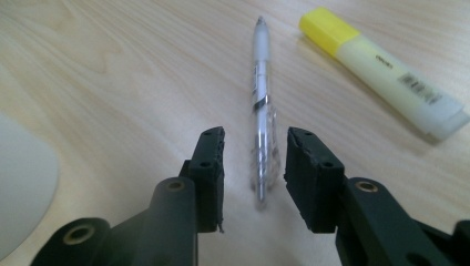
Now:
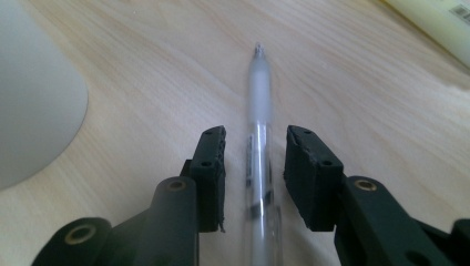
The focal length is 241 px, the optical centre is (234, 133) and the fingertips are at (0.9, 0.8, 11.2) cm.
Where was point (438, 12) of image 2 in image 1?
[388, 81]
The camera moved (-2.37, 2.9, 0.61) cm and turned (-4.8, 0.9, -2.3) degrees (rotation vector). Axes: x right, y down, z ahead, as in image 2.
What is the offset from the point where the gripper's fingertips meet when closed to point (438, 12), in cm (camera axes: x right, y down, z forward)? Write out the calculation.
Match in image 1: (388, 81)
Lens distortion: small
Corrected for the turn = (388, 81) rotated by (4.8, -0.9, 2.3) degrees = (388, 66)
Parallax in y = 66 − 12 = 54 px
Pixels from centre = 66 − 133 = -67 px
Depth = (focal length × move down − pixels from centre × move ahead) ÷ parallax = (241 × 2.9 − (-67) × 0.61) ÷ 54 = (698.9 − (-40.87)) ÷ 54 = 739.77 ÷ 54 = 13.7 cm
Right of the camera = (x − centre x) × depth ÷ focal length = (438 − 234) × 13.7 ÷ 241 = 11.6 cm
Down from the camera = (y − centre y) × depth ÷ focal length = (12 − 133) × 13.7 ÷ 241 = -6.9 cm
Offset = (right, down, depth) − fingertips = (11.6, -6.9, 13.7) − (0.9, 0.8, 11.2) = (10.7, -7.7, 2.5) cm
Is that point where the fingertips would close? no
